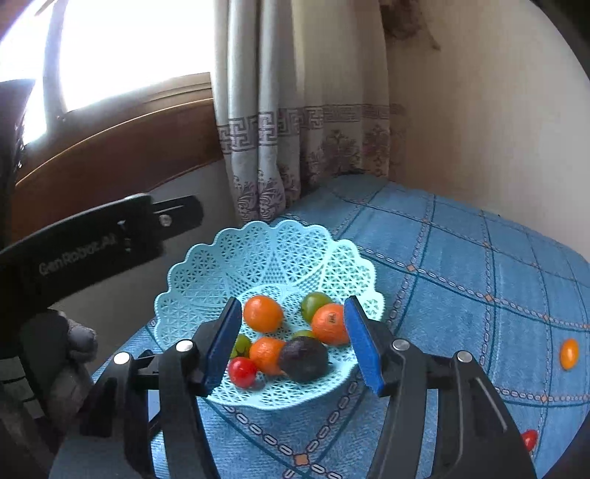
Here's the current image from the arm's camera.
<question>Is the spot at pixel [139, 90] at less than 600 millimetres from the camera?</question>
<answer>Yes</answer>
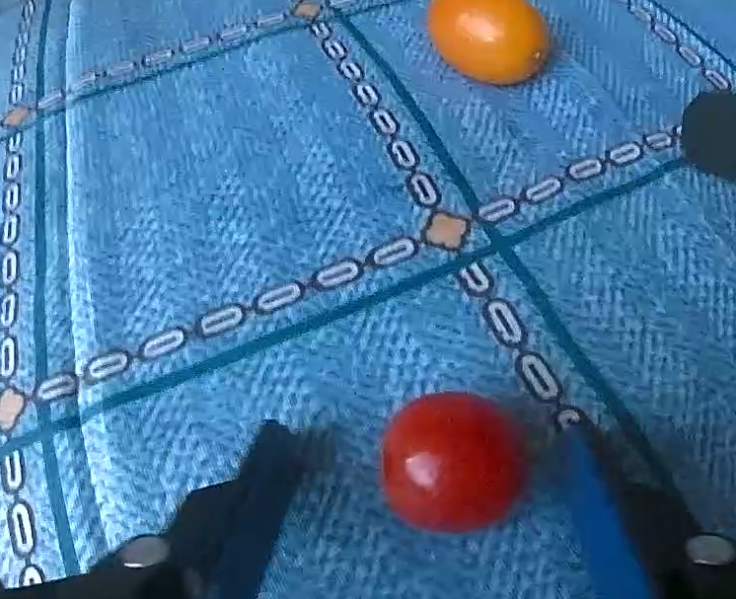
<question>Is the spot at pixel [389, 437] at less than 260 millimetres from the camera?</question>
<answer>Yes</answer>
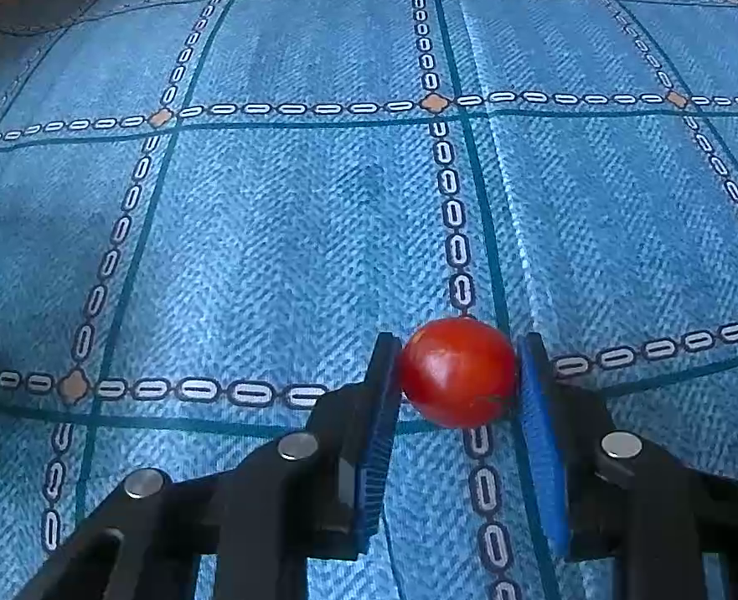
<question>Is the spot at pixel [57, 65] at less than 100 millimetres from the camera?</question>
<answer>No</answer>
